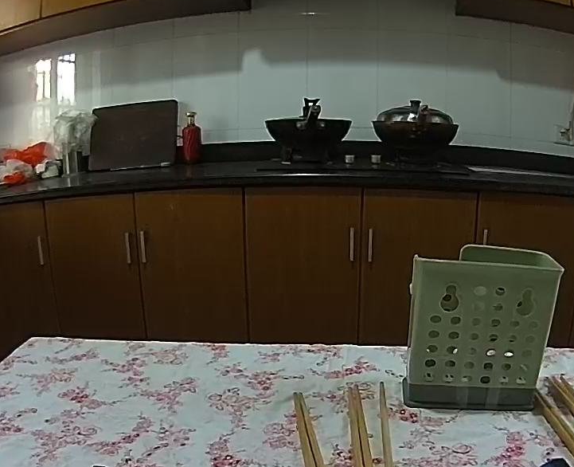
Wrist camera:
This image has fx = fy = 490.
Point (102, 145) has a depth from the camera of 2.10 m.
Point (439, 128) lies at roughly 1.69 m from the camera.
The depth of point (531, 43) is 1.92 m.
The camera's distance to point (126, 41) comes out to 2.11 m.
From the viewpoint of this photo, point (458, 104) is 2.01 m away.
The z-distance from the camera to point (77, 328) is 1.72 m.
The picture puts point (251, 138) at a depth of 2.11 m.
